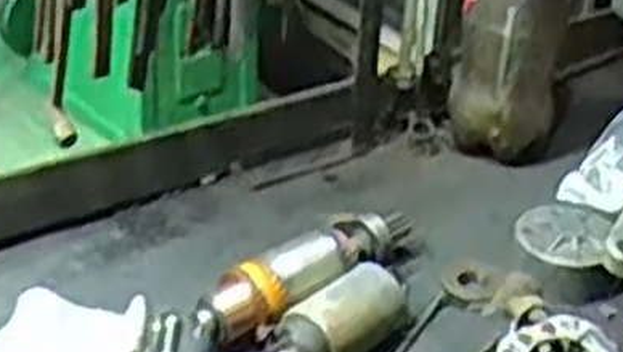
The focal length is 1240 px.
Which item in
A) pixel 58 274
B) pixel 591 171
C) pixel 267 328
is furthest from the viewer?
pixel 591 171

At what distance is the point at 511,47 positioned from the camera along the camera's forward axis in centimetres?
102.1

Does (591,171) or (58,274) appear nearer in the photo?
(58,274)

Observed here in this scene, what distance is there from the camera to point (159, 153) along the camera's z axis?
1042 millimetres

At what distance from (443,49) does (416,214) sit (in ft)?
0.686

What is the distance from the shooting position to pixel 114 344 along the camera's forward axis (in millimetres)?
835

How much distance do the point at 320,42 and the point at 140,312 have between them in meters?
0.489

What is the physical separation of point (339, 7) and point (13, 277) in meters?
0.531

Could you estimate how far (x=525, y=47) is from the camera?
102.5cm

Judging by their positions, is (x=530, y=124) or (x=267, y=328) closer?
(x=267, y=328)

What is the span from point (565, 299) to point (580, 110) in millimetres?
393

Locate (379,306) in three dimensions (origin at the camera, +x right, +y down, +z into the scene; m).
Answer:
(0.046, 0.087, 0.828)

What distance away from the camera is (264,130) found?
1.082m

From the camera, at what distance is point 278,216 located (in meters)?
1.008

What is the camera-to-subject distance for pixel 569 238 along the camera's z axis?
912 millimetres

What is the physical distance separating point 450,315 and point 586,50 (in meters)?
0.455

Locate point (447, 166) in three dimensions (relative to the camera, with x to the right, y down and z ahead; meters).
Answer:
(0.117, -0.008, 1.071)

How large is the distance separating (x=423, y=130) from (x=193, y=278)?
0.268 meters

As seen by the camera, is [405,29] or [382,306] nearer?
[382,306]

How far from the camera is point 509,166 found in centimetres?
105.9

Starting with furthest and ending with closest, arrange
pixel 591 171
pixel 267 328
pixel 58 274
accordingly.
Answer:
pixel 591 171, pixel 58 274, pixel 267 328

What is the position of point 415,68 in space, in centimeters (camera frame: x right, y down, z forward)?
(9.1, -9.5, 109.4)

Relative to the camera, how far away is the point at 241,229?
3.265ft
